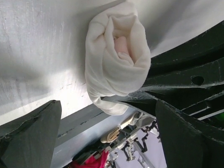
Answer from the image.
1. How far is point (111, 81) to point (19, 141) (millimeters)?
70 millimeters.
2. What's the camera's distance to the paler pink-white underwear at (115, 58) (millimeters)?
122 millimeters.
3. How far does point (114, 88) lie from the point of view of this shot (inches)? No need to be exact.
5 inches.
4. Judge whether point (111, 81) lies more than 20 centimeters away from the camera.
No.
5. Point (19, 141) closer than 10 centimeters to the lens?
Yes.
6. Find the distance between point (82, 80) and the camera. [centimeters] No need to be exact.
18 centimeters.
